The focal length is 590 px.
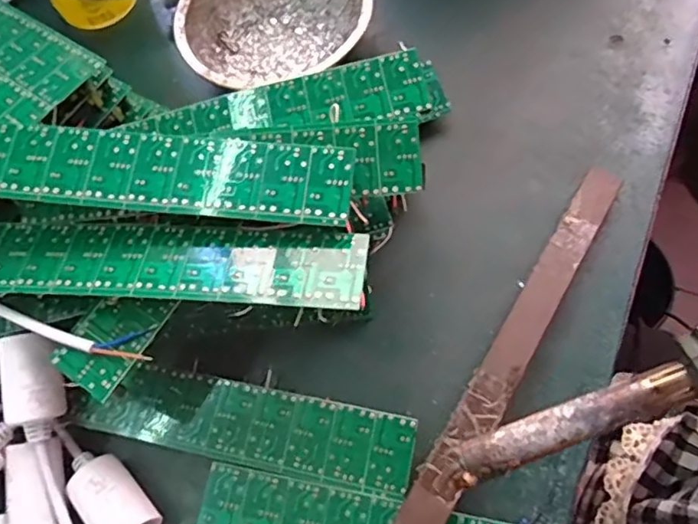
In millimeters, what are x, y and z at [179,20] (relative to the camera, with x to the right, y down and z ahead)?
(-112, -159, 380)

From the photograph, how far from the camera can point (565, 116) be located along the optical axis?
0.364 m

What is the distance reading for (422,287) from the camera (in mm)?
332

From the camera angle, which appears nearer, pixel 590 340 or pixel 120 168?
pixel 120 168

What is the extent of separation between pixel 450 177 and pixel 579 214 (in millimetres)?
79

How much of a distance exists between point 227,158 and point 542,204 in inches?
7.32

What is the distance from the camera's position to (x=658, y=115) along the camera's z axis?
0.353 m

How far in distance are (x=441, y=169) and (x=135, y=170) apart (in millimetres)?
182

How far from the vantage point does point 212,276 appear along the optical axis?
0.848ft

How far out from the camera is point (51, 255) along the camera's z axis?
0.280 m

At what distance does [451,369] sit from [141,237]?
0.172m

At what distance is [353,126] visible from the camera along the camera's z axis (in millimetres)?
285

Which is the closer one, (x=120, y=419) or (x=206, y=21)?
(x=120, y=419)

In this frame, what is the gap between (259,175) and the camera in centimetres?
26.9

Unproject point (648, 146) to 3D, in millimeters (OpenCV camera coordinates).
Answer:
(177, -68, 346)

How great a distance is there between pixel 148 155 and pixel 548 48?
0.271 m

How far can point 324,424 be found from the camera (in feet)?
0.978

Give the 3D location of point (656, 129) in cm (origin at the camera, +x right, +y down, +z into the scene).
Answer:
(18.3, -8.0, 34.9)

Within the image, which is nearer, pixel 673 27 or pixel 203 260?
pixel 203 260

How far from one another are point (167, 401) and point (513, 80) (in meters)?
0.287

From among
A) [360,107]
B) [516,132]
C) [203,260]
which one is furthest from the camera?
[516,132]

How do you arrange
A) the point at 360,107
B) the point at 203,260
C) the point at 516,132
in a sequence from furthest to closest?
the point at 516,132, the point at 360,107, the point at 203,260

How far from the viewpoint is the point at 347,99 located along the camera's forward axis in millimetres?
301
